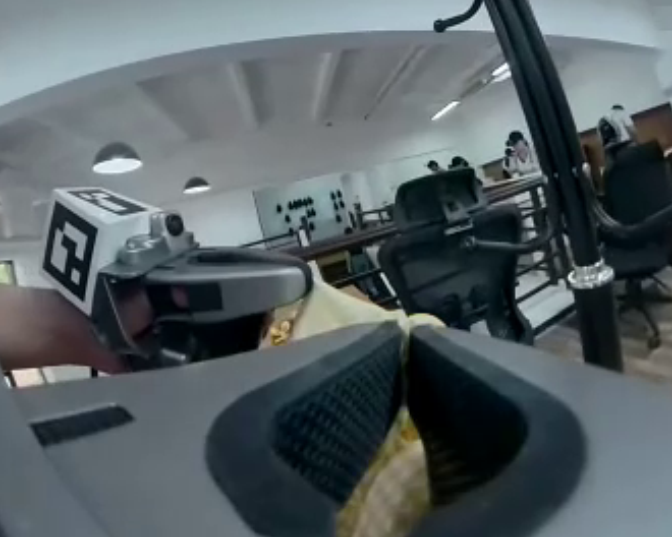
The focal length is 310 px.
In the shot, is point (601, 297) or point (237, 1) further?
point (237, 1)

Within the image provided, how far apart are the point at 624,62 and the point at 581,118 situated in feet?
4.429

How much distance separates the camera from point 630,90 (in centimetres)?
279.2

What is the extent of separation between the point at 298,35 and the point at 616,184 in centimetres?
223.0

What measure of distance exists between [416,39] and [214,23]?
126.6 cm

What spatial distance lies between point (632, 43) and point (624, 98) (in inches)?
67.52

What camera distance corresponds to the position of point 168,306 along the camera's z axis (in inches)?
8.21

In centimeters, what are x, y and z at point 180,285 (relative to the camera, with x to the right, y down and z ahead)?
(-10.0, 1.4, 20.1)

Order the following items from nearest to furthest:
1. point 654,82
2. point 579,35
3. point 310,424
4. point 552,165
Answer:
point 310,424
point 552,165
point 579,35
point 654,82

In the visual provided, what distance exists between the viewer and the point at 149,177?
596.0 centimetres

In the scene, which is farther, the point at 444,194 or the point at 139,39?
the point at 139,39

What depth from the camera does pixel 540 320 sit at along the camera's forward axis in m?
1.804

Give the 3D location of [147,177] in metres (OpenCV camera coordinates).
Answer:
(-3.957, -1.638, 5.952)

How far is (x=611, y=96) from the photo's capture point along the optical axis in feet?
10.333

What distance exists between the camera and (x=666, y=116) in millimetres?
2455

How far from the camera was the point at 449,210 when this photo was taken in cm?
88.7

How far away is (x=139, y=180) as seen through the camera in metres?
5.919

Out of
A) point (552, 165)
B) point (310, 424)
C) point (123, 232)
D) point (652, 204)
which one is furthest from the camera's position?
point (652, 204)

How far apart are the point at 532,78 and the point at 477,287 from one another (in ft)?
2.818

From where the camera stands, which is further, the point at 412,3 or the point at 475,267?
the point at 412,3

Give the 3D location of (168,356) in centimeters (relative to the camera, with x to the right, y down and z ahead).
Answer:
(-12.3, 6.8, 22.8)

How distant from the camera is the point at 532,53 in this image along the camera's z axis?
23.0 cm

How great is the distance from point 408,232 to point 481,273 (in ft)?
0.994
